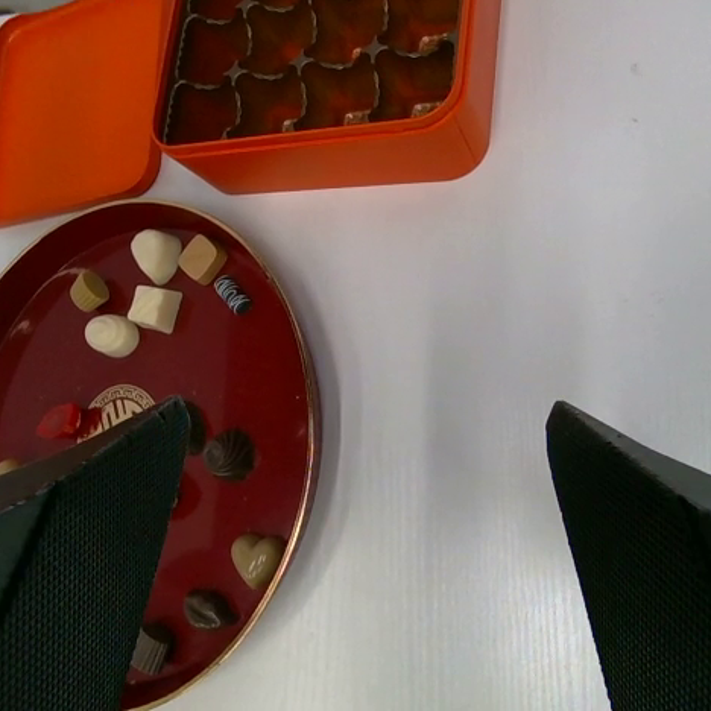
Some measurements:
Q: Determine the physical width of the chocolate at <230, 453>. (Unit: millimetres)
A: 27mm
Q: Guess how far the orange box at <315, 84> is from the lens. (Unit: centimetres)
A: 32.2cm
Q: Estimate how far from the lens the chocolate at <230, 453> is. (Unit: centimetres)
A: 32.5cm
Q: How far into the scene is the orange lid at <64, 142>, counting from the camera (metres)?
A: 0.453m
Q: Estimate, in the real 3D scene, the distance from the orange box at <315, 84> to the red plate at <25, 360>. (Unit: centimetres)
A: 28.3cm
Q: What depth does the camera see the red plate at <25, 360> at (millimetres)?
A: 421mm
